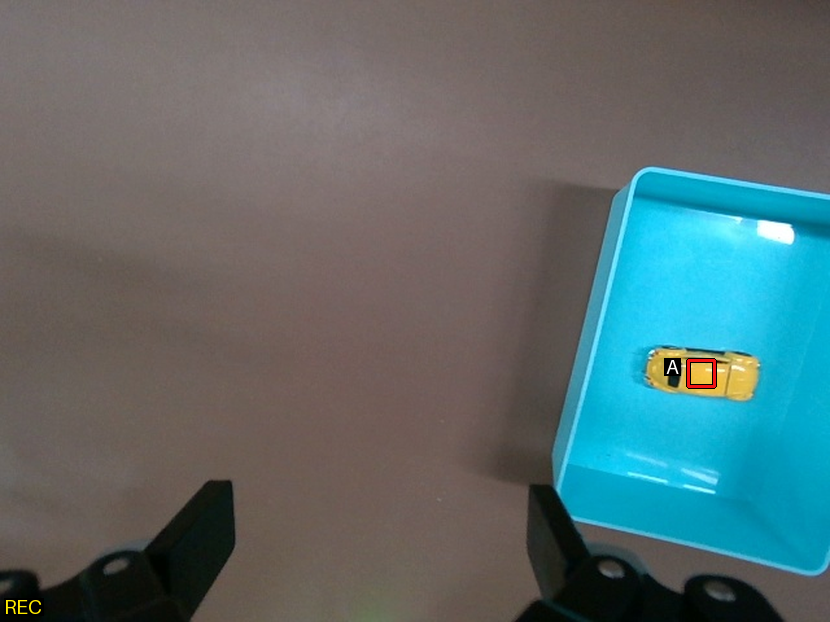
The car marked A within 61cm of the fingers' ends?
yes
